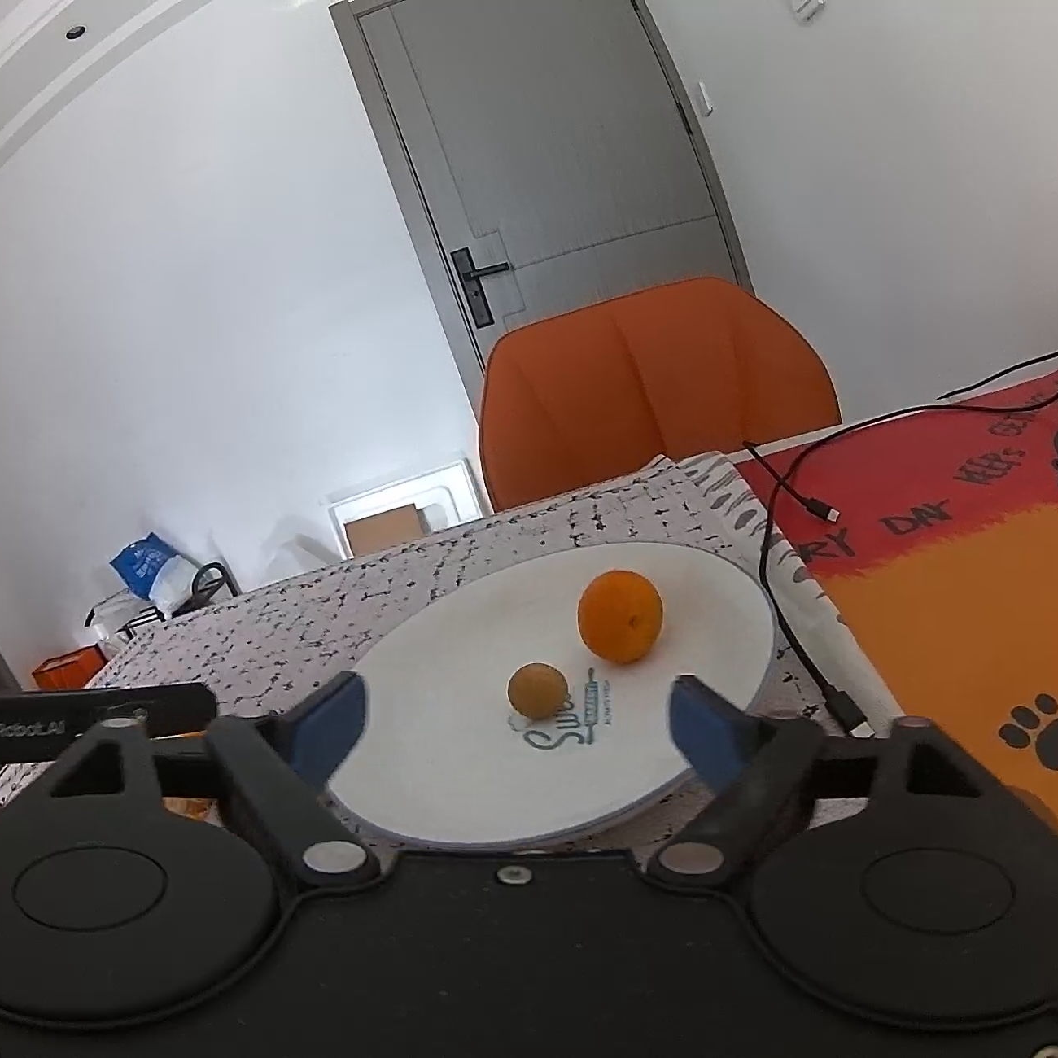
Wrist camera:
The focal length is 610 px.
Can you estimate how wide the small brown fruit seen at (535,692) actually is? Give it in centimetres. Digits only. 2.6
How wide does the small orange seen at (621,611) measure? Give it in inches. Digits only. 1.6
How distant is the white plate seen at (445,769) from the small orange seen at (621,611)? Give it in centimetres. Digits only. 11.0
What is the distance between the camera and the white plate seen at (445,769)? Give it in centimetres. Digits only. 25.7
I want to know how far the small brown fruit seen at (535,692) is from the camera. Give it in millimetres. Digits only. 268
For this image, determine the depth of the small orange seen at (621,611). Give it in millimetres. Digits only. 286
